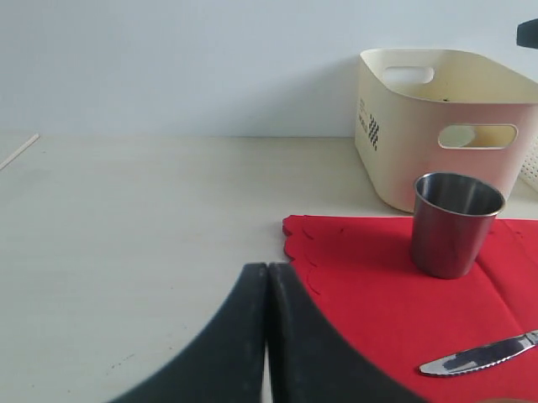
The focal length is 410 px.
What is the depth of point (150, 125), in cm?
65.2
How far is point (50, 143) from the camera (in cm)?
64.2
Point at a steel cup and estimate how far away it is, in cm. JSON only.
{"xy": [454, 222], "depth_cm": 34.5}
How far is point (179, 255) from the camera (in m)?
0.416
